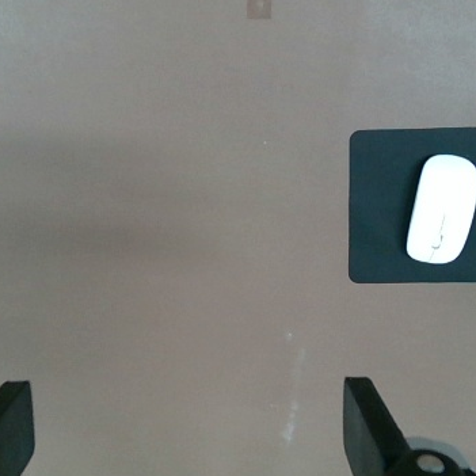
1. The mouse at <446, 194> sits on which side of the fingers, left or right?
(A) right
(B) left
A
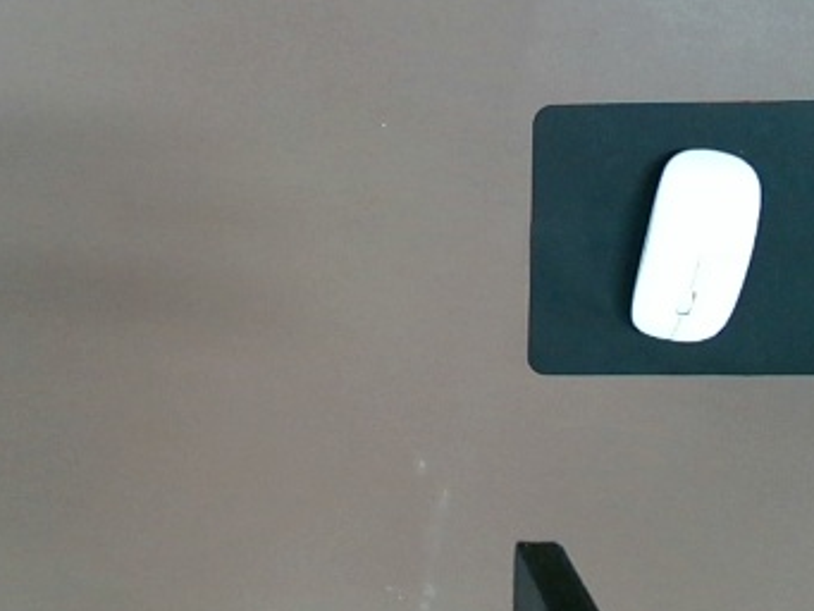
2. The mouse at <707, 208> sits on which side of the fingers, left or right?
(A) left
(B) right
B
